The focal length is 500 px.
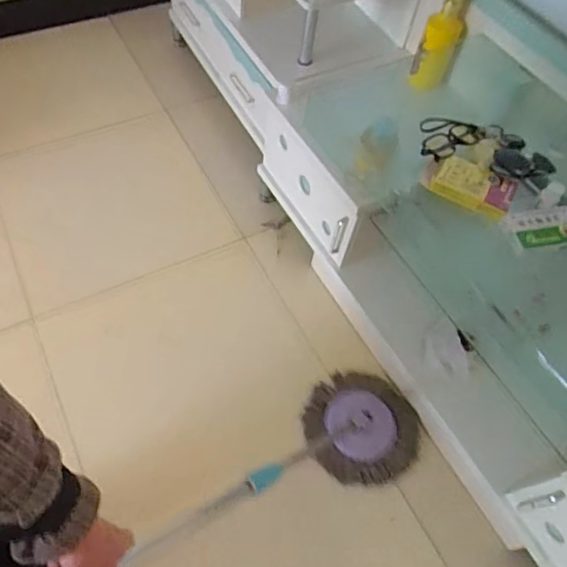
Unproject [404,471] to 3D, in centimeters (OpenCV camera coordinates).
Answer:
(26.8, 41.5, 112.4)

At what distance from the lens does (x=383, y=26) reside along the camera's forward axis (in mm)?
1240

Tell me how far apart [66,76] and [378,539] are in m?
1.574

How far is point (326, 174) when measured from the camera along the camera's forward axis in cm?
110.1

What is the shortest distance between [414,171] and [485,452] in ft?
1.956

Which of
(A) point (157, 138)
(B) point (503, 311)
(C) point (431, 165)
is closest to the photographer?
(C) point (431, 165)

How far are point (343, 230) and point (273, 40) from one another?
0.566m

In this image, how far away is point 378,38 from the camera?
49.78 inches

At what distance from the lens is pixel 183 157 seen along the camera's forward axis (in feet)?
4.877

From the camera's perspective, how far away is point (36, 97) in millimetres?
1583

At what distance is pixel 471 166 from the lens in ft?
2.902

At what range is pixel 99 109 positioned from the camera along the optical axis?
1547mm

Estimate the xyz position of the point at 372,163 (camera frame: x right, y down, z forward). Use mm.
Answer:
(176, -238, 1000)

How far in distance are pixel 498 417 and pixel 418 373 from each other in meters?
0.191

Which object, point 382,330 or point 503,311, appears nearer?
point 503,311

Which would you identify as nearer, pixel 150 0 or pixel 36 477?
pixel 36 477

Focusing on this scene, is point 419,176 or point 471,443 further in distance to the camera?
point 471,443

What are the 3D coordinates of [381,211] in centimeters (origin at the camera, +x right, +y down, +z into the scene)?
(20.5, -15.2, 105.7)

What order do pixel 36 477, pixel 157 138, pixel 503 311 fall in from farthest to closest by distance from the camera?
pixel 157 138 → pixel 503 311 → pixel 36 477

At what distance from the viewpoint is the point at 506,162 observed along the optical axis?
88.5 centimetres

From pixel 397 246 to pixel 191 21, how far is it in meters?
0.907

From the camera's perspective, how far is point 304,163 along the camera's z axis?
1168mm

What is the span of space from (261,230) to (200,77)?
51.7 cm
